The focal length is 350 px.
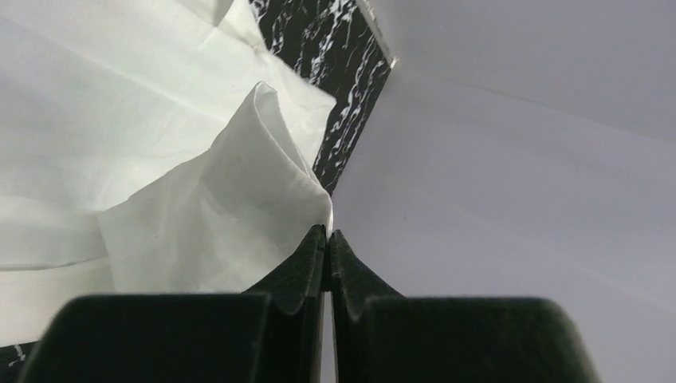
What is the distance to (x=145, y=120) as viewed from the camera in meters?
0.306

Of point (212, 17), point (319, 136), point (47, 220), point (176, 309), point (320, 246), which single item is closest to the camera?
point (176, 309)

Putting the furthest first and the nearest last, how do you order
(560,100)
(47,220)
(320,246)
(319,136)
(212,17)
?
(560,100) → (319,136) → (212,17) → (47,220) → (320,246)

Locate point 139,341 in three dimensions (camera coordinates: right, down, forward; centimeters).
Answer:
(-1.8, 1.3, 3.1)

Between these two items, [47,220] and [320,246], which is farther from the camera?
[47,220]

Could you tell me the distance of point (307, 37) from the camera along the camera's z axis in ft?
1.540

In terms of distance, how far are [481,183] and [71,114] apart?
0.628 m

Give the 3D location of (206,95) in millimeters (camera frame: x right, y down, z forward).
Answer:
(-121, -96, 333)

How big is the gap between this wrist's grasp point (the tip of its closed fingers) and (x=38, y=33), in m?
0.239

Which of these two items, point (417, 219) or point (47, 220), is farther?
point (417, 219)

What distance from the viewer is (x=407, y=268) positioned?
0.685 m

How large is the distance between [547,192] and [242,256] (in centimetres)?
61.3

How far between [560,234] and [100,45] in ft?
2.249

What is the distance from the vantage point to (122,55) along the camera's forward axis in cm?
26.6

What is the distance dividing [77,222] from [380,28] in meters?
0.556

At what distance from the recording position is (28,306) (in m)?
0.296

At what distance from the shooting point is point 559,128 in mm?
619

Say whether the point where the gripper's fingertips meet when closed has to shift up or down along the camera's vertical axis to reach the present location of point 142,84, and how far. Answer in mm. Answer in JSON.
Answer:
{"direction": "up", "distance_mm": 109}

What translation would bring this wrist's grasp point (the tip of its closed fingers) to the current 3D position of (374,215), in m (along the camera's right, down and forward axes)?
(0.092, 0.026, 0.581)

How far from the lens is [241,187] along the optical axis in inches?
6.31

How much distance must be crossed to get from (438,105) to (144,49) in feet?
1.898

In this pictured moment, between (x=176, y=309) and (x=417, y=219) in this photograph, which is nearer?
(x=176, y=309)

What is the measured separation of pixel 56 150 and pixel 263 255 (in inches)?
8.75

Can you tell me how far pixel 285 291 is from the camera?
0.270 ft

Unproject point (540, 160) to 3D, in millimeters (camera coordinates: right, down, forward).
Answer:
(379, -62, 623)

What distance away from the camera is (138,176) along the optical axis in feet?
1.112

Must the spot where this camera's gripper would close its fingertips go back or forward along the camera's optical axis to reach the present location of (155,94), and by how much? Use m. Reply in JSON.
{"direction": "forward", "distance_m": 0.147}
